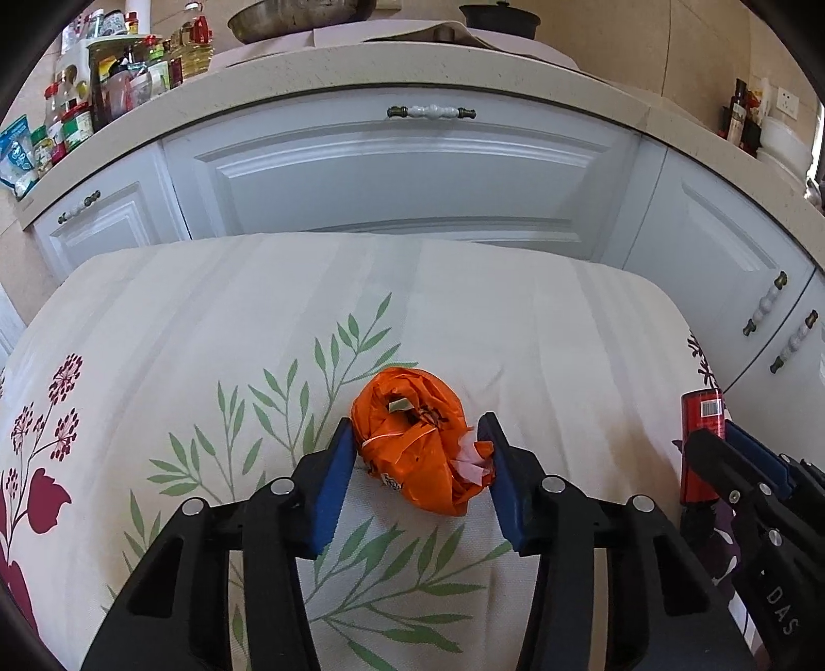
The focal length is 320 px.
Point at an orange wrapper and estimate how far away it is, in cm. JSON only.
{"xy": [422, 448], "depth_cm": 9.8}
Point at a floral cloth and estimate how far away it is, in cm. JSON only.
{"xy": [179, 371], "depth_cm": 14.7}
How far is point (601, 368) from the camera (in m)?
0.159
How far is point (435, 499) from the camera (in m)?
0.093
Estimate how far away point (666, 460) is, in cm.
11.9
